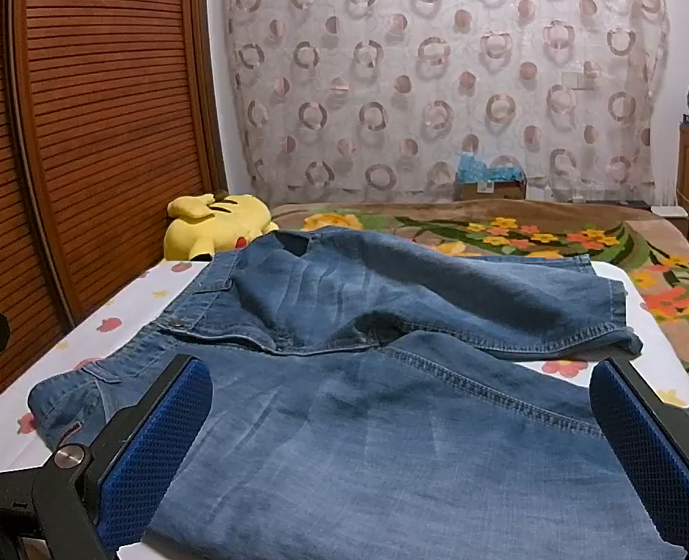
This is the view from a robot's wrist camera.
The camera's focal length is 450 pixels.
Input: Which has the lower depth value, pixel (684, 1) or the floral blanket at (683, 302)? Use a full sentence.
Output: Pixel (684, 1) and the floral blanket at (683, 302) differ in depth, and the closer of them is the floral blanket at (683, 302).
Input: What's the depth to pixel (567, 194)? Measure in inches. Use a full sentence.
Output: Relative to the camera, pixel (567, 194) sits at a depth of 80.6in.
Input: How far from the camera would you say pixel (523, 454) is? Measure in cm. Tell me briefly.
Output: The distance from the camera to pixel (523, 454) is 24.7cm.
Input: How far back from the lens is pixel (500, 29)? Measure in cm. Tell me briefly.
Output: The distance between the lens and pixel (500, 29) is 184.5cm.
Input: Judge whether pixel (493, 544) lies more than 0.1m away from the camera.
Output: yes
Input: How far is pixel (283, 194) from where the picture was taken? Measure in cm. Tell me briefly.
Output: The distance between the lens and pixel (283, 194) is 251.3cm.
